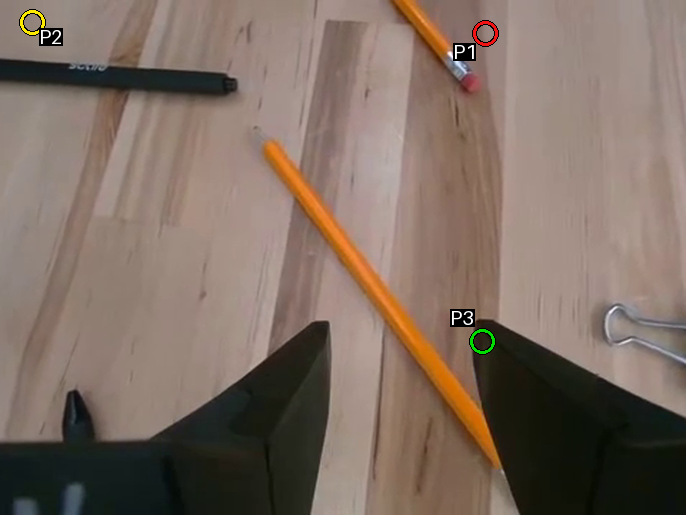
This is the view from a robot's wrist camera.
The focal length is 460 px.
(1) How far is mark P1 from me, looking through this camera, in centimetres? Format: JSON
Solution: {"result_cm": 21.5}
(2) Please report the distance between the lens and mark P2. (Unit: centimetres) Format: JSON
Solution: {"result_cm": 23.9}
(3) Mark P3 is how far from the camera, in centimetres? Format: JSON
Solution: {"result_cm": 9.7}
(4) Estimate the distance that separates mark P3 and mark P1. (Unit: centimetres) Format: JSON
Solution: {"result_cm": 17.5}
